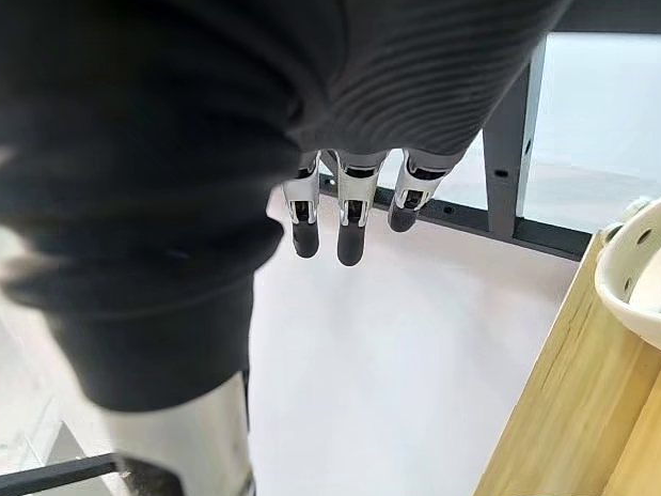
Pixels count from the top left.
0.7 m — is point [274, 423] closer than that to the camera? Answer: Yes
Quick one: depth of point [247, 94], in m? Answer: 0.046 m
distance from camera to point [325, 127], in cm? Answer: 7.0 cm
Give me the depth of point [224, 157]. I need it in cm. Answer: 4.7 cm
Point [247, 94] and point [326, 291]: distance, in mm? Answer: 438 mm
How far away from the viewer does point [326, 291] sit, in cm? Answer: 47.6 cm
